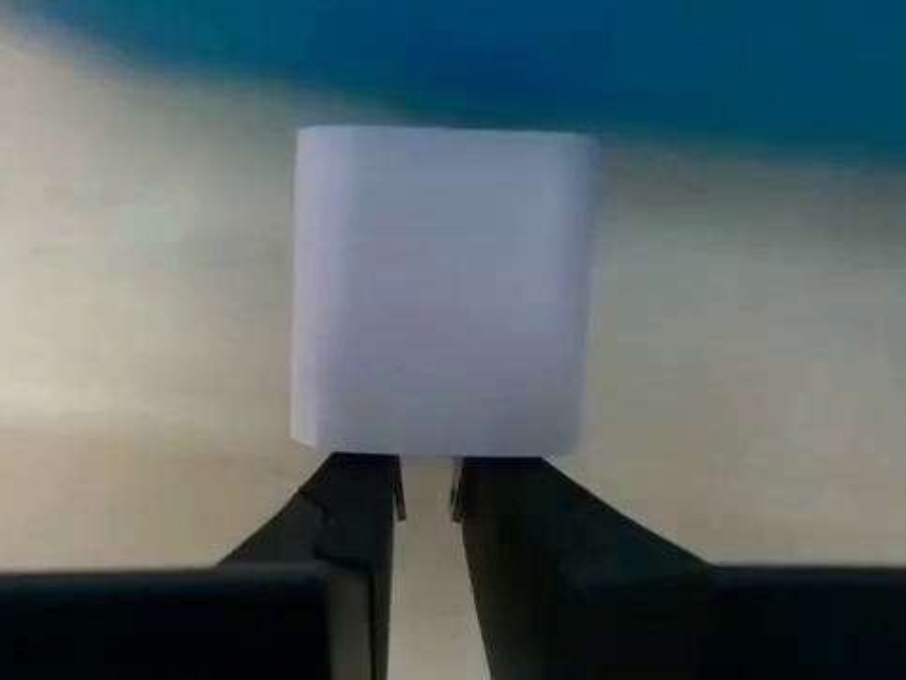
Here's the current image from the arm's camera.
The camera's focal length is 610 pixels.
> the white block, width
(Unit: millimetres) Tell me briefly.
The physical width of the white block comes out to 41 millimeters.
